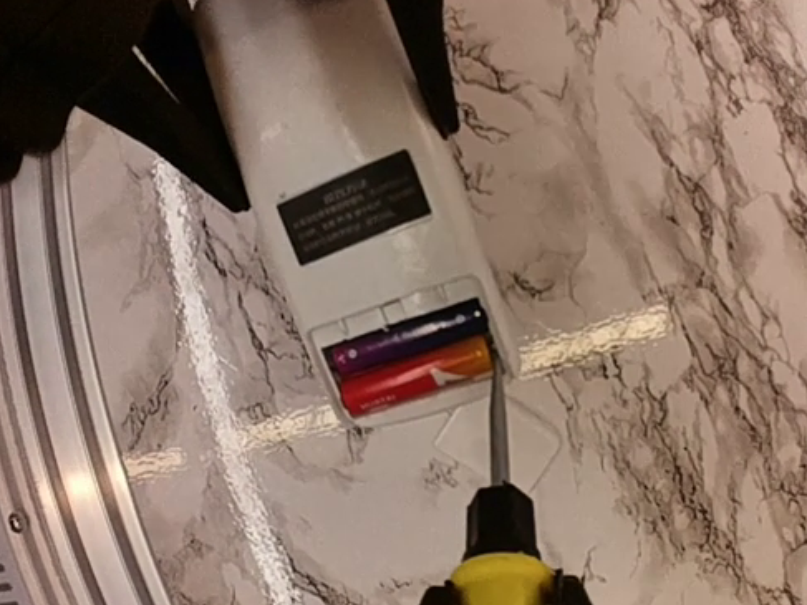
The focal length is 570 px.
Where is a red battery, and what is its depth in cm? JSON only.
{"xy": [415, 378], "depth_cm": 15.0}
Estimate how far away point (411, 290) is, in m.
0.140
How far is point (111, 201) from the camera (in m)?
0.237
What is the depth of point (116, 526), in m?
0.224
